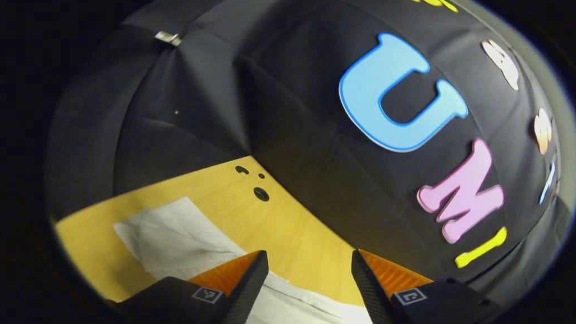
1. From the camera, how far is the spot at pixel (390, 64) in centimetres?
31.1 centimetres from the camera.
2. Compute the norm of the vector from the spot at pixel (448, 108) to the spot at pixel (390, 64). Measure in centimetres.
Close to 19.1 centimetres.
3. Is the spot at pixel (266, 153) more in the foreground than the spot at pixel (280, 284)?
No.
